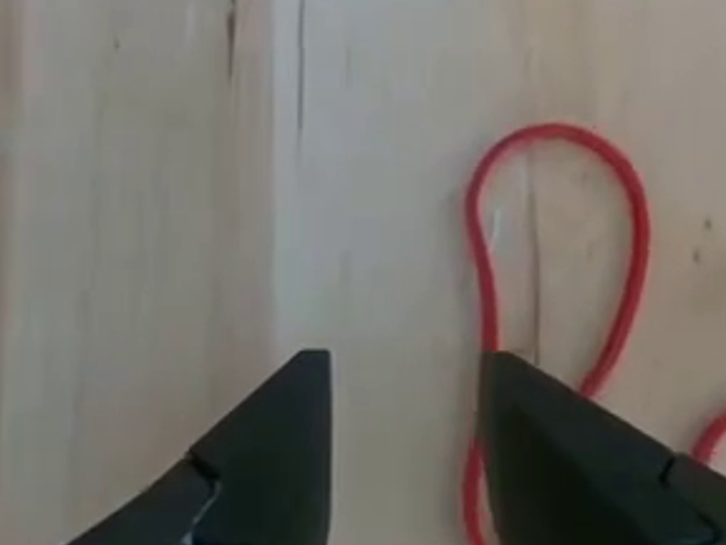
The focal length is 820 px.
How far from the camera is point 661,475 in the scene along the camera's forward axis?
74mm

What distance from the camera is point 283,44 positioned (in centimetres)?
14.6

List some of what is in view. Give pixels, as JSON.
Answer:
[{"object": "red rubber band", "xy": [558, 273]}]

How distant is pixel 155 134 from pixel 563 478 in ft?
0.306

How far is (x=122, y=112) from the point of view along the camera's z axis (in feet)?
0.464

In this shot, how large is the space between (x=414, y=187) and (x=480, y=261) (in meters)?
0.017

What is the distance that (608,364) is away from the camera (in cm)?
14.0

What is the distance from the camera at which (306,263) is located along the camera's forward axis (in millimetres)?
140

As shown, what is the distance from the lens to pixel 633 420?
0.140 m

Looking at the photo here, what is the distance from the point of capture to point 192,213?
140mm

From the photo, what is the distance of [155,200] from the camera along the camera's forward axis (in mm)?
139

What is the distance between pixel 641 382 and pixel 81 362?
9.4cm

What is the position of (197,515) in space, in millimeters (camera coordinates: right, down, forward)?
(-13, 19, 63)

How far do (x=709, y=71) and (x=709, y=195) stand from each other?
2.4 cm

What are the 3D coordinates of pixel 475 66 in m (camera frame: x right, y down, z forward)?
(0.020, -0.037, 0.149)
